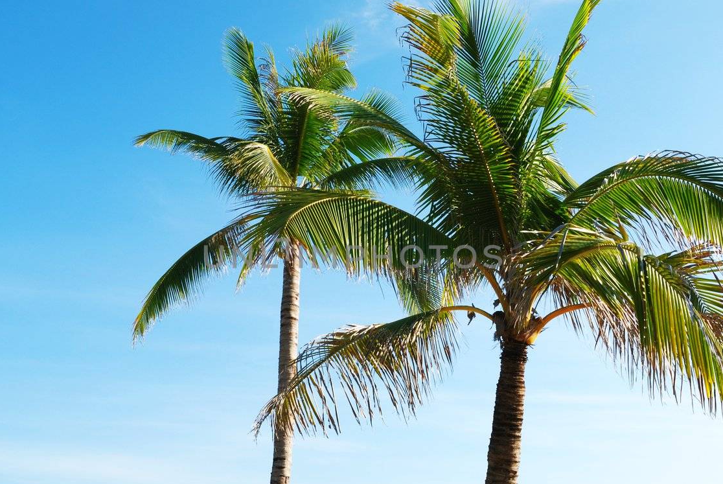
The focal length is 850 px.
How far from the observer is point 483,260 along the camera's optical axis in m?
9.48

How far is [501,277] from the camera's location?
8.80 m

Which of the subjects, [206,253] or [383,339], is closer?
[383,339]

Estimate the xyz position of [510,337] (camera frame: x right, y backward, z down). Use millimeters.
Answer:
(1605, -9180, 1031)

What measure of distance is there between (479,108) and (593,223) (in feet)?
5.94

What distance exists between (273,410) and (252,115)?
8.26 metres

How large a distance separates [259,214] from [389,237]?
1.50m

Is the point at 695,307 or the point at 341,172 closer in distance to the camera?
the point at 695,307

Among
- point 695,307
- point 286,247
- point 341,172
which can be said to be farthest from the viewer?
point 341,172

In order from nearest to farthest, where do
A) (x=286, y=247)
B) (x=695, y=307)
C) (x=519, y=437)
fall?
1. (x=695, y=307)
2. (x=519, y=437)
3. (x=286, y=247)

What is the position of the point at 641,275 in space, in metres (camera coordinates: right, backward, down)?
(2.54, -7.75, 0.30)

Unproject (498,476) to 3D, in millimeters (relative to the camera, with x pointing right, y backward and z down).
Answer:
(1410, -8768, 2414)

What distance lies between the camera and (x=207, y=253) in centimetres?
1488

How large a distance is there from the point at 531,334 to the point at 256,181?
6.74 meters

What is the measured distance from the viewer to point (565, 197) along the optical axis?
384 inches

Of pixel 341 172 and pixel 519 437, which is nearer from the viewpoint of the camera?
pixel 519 437

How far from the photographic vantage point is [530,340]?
9.25m

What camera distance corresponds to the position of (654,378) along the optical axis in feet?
26.3

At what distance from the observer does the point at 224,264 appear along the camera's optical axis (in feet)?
49.0

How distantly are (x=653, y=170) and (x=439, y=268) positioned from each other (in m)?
2.50

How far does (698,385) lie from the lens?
7578mm

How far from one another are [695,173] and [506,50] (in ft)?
8.31

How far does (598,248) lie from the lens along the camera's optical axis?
312 inches
